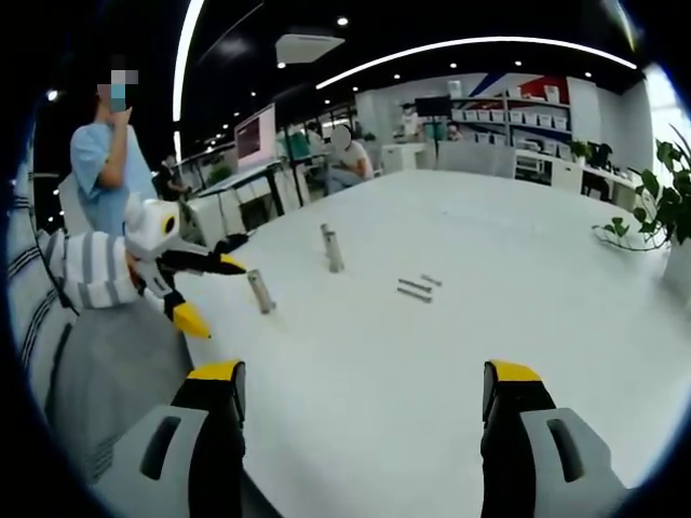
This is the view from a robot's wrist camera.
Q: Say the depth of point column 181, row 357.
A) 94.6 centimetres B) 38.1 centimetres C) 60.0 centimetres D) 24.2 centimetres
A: D)
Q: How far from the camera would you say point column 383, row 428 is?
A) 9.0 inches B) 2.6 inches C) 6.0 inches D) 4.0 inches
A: C)
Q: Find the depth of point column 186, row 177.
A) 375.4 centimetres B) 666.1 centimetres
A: A)
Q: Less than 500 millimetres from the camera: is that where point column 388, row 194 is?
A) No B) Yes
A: A)
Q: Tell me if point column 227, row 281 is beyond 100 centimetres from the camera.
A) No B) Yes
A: A)
